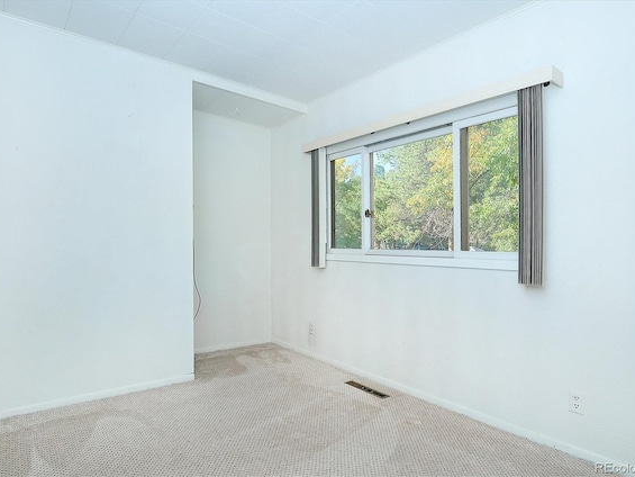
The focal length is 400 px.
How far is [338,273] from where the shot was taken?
3.42 metres

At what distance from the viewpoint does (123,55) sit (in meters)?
2.76

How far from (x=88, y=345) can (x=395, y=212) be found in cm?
235

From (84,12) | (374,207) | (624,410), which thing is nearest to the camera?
(624,410)

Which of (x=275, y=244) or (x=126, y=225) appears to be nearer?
(x=126, y=225)

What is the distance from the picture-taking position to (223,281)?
3945mm

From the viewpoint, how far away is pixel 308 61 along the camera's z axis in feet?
9.59

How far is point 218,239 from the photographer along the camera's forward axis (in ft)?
12.9

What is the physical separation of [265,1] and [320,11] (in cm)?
32

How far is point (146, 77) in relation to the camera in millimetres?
2874

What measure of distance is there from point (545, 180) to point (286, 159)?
2514mm

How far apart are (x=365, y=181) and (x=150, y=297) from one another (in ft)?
6.22

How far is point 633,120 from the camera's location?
6.08 feet

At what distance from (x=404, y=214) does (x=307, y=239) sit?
3.58 ft

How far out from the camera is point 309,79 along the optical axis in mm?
3238

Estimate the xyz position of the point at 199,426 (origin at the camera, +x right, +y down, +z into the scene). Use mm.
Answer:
(-675, 1074, 2254)

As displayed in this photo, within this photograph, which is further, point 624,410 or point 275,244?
point 275,244

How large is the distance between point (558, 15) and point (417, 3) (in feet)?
2.37

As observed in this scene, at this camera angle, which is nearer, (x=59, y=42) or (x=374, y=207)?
(x=59, y=42)

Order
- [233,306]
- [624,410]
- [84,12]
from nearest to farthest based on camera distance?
1. [624,410]
2. [84,12]
3. [233,306]

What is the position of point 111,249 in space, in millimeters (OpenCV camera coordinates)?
(-1419, 73, 2708)

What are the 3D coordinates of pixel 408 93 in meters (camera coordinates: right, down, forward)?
(0.65, -1.03, 2.86)

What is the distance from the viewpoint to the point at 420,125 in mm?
2782
